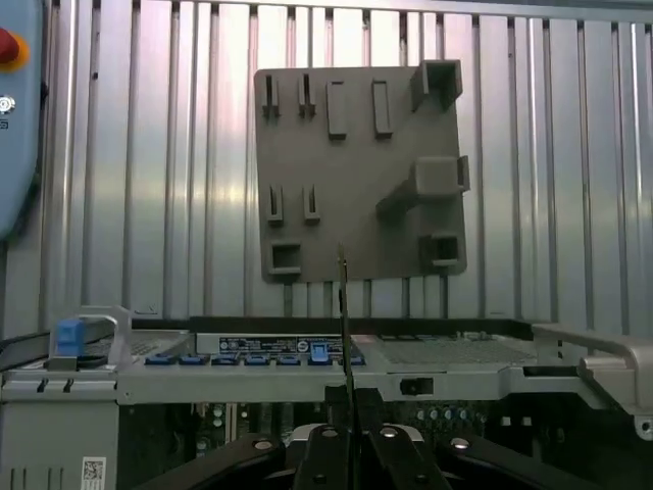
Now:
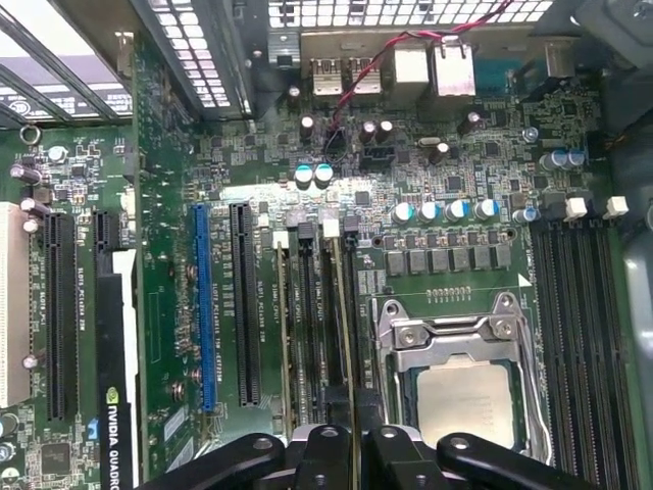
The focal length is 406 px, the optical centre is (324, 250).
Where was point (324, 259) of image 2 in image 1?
hidden
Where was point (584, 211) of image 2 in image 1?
[509, 424]
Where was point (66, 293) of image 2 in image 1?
hidden
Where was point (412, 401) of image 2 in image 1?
out of view
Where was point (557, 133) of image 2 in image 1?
hidden
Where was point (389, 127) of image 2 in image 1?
hidden
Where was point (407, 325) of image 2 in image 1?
hidden
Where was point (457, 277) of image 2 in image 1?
hidden
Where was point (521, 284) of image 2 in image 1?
hidden
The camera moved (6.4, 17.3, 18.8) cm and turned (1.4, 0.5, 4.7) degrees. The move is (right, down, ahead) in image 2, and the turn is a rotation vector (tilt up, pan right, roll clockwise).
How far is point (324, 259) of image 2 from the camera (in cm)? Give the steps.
Same point in image 1: hidden, so can't triangulate
Estimated depth ≈ 18.7 cm
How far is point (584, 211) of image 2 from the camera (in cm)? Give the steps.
Same point in image 1: (509, 424)
Lens distortion: small
Corrected for the turn = (509, 424) rotated by (-1.4, -0.5, -4.7) degrees = (521, 419)
Shift in y = 419 - 211 = 208 px
Pixels from centre = 419 - 250 = 169 px
Depth = (focal length * move down - pixels from centre * move ahead) / shift = (406 * 17.3 - 169 * 18.8) / 208 = (7023.8 - 3177.2) / 208 = 3846.6 / 208 = 18.5 cm
